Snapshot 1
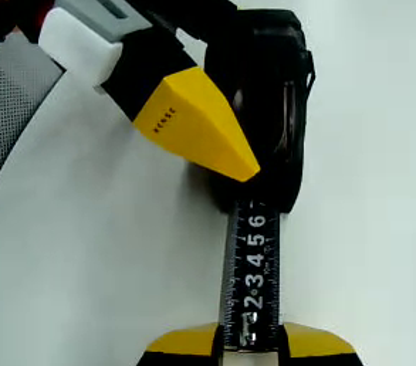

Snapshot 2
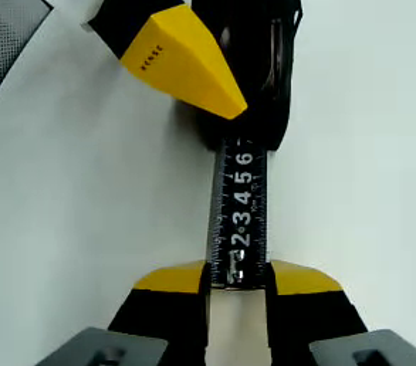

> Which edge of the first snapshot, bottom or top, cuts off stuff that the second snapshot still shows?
bottom
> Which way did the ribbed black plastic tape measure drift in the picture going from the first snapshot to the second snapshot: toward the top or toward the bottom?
toward the top
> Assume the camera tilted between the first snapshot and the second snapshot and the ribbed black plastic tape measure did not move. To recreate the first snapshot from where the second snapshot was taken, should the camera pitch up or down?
up
